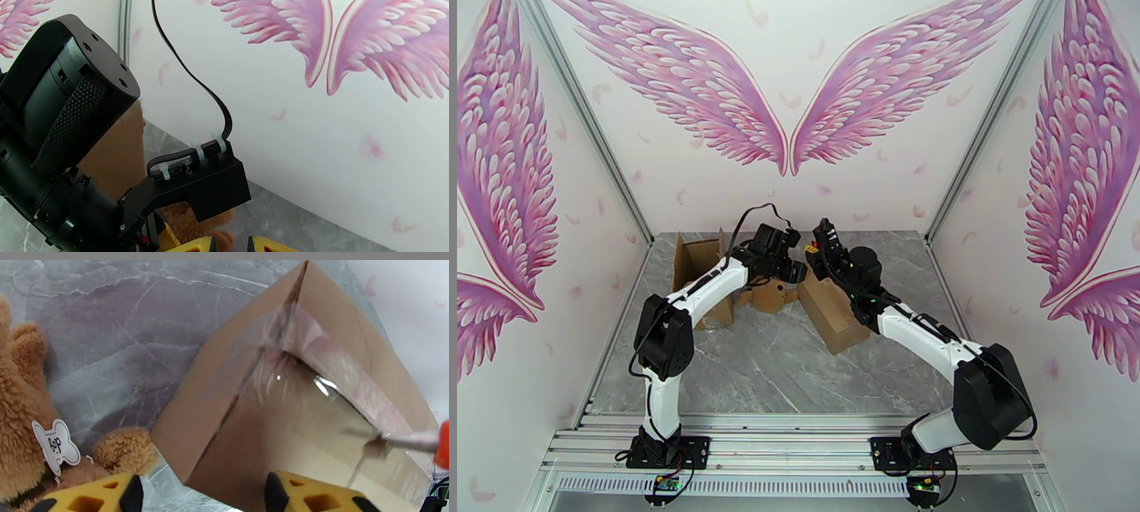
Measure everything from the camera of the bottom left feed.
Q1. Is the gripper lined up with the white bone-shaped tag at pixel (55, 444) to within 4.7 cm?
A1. No.

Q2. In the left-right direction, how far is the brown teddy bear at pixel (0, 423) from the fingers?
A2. Left: 12 cm.

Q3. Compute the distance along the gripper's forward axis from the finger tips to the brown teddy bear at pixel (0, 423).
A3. ~2 cm.

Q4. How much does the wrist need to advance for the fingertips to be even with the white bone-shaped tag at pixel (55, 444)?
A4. ~4 cm.

